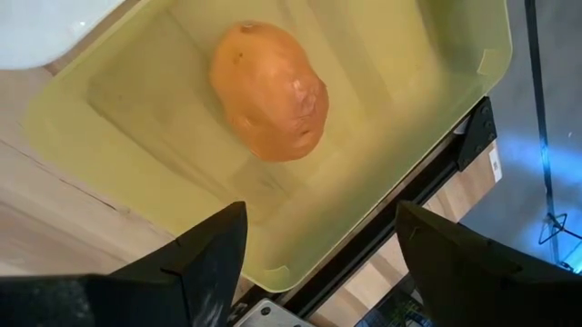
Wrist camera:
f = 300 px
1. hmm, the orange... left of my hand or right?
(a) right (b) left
(b) left
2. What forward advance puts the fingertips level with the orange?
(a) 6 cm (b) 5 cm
(a) 6 cm
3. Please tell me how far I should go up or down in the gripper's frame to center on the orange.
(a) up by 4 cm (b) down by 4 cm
(a) up by 4 cm
